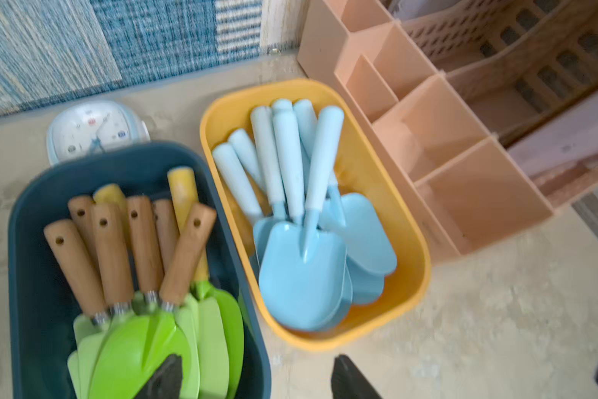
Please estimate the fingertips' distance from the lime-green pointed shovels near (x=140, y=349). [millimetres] 153 millimetres.
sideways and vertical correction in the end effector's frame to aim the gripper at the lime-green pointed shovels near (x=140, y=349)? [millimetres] Left 97 millimetres / down 90 millimetres.
